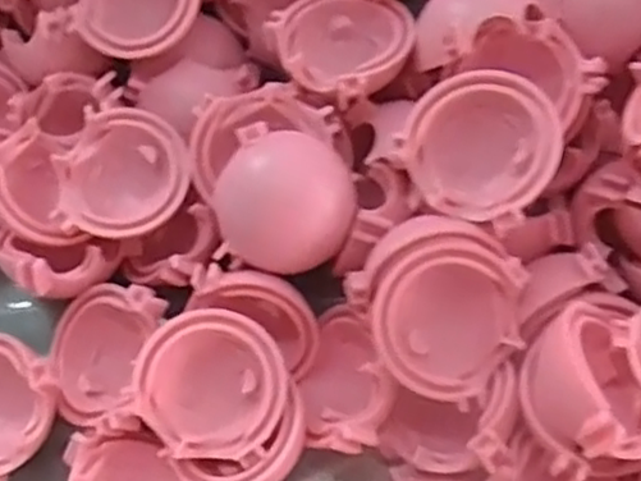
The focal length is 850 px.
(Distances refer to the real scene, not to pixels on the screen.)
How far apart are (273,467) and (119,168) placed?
77 mm

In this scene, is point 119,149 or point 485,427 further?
point 119,149

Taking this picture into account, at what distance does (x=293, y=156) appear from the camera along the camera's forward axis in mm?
176

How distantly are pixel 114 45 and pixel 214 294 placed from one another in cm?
6.1

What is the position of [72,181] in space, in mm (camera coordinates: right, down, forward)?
(-55, -13, 188)

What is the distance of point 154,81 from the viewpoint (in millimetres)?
195

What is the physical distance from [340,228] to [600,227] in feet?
0.184

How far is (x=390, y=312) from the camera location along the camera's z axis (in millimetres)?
165

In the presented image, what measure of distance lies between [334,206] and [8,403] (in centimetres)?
8.7

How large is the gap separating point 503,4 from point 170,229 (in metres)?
0.090

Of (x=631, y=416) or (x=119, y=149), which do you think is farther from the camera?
(x=119, y=149)

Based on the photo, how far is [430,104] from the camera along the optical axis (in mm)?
171

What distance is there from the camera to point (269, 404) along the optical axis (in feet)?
0.553

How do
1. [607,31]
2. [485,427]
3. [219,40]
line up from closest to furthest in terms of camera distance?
1. [485,427]
2. [607,31]
3. [219,40]

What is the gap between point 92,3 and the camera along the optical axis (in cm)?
19.6

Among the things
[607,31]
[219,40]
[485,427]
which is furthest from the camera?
[219,40]

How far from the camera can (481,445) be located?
0.161 metres

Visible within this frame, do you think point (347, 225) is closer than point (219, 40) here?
Yes

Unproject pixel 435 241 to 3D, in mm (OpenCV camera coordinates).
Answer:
(22, 0, 166)

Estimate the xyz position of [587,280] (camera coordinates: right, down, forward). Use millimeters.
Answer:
(52, 8, 169)

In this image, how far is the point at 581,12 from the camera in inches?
7.27

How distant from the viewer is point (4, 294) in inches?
8.02

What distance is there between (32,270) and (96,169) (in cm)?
2.9
